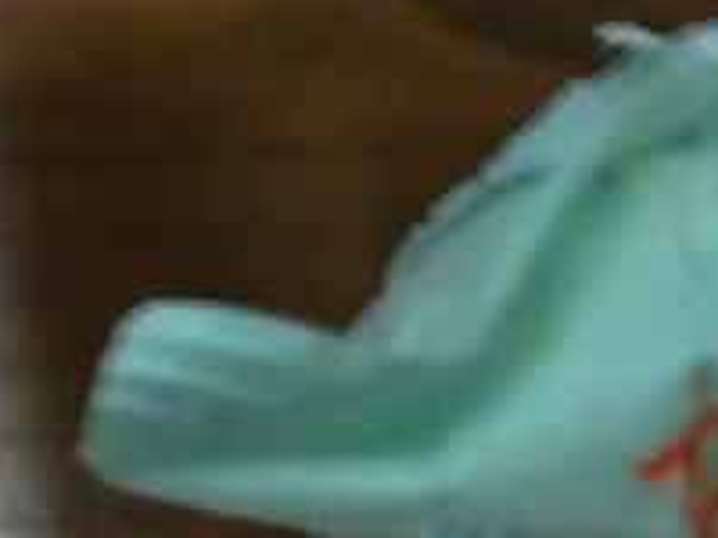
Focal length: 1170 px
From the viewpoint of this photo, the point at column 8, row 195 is 10.0 cm away.
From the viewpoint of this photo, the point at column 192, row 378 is 9.6 cm away.
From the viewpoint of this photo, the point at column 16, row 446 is 10.3 cm away.
